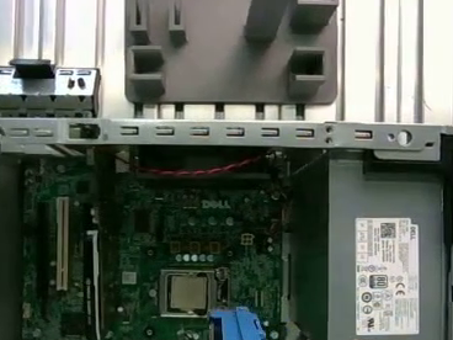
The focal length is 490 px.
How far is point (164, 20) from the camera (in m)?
0.470
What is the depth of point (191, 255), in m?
0.456
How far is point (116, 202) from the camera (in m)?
0.457
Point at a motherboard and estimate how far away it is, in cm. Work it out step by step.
Pixel: (133, 254)
Edges: (23, 289), (283, 293)
Size in pixels = √((283 − 23)² + (293 − 289)²) = 260 px
Real size ≈ 24.5 cm
Depth = focal length × real size ÷ size in pixels = 490 × 24.5 ÷ 260 = 46.2 cm
